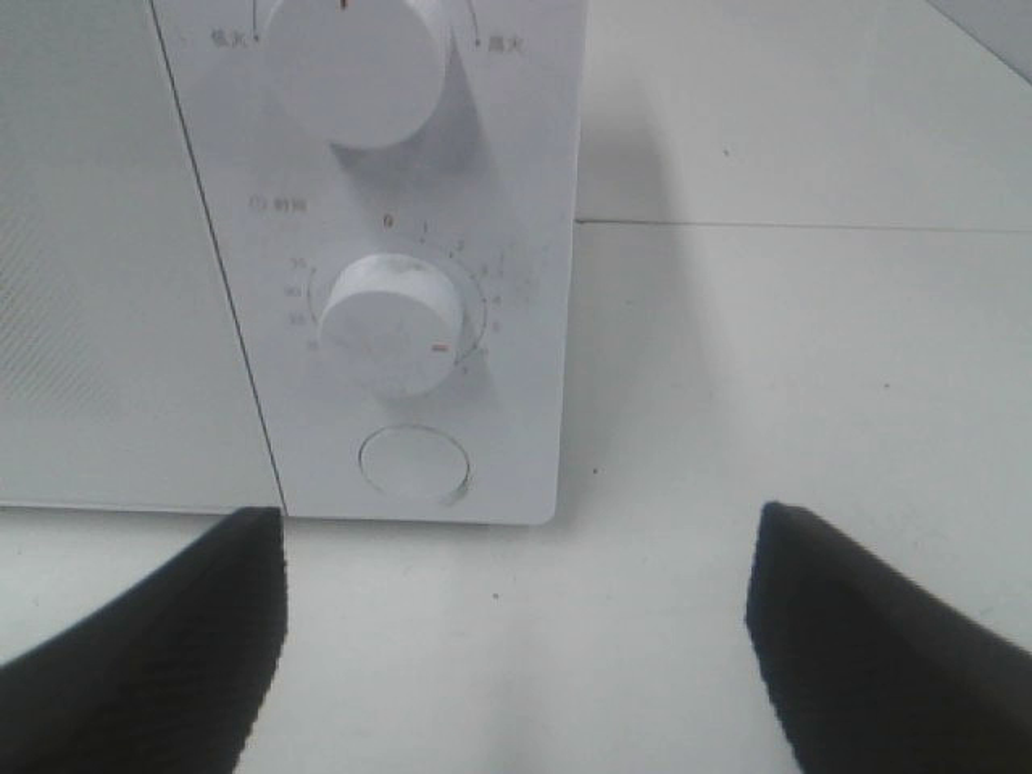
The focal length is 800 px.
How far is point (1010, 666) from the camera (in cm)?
7.6
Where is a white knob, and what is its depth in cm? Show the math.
Position in the image: (357, 65)
Endpoints: (268, 74), (445, 74)
Size in pixels = 445 - 268 = 177 px
Real size ≈ 3.7 cm
Depth = focal length · real size / size in pixels = 800 · 3.7 / 177 = 16.7 cm
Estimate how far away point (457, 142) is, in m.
0.19
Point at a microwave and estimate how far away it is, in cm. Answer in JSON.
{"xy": [287, 213], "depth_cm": 20.6}
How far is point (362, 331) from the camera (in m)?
0.21
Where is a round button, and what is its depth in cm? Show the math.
Position in the image: (413, 463)
Endpoints: (359, 459), (467, 465)
Size in pixels = √((467 - 359)² + (465 - 459)²) = 108 px
Real size ≈ 3.5 cm
Depth = focal length · real size / size in pixels = 800 · 3.5 / 108 = 25.9 cm
